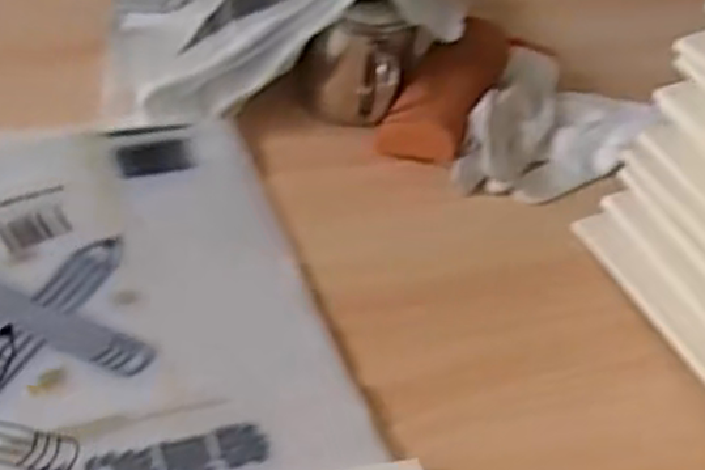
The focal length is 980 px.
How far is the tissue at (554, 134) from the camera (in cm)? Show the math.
Opposite edges: (477, 102), (615, 170)
Actual size ≈ 12.2 cm
Size in the image = √((615 - 477)² + (170 - 102)²) = 154 px
Distance from the camera = focal length × actual size / size in the image = 980 × 12.2 / 154 = 77.6 cm
